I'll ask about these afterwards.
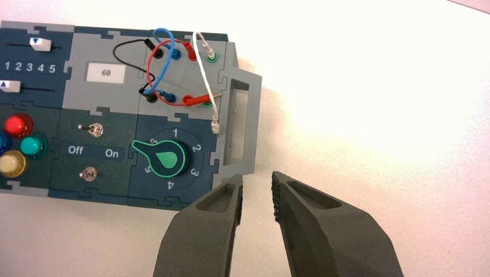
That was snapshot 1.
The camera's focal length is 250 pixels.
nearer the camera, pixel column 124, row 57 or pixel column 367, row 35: pixel column 124, row 57
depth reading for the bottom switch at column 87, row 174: 29.3 centimeters
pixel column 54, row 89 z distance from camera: 30.8 centimeters
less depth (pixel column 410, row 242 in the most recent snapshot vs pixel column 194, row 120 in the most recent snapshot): pixel column 194, row 120 in the most recent snapshot
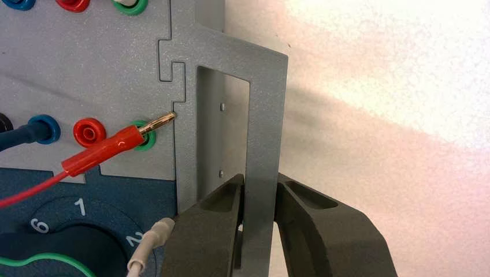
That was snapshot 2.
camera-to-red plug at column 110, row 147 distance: 9.5 centimeters
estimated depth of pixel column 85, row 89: 10.7 centimeters
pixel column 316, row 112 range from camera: 18.0 centimeters
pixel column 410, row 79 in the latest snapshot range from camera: 16.8 centimeters
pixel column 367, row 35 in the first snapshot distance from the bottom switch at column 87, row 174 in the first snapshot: 42.8 centimeters
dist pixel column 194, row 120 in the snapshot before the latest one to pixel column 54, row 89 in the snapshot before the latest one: 18.6 centimeters
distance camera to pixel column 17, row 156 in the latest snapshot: 11.9 centimeters
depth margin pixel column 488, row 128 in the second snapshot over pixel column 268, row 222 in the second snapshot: 5.8 centimeters
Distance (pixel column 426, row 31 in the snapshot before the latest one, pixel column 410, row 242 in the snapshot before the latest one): 31.1 centimeters
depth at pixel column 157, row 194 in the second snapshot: 11.8 centimeters
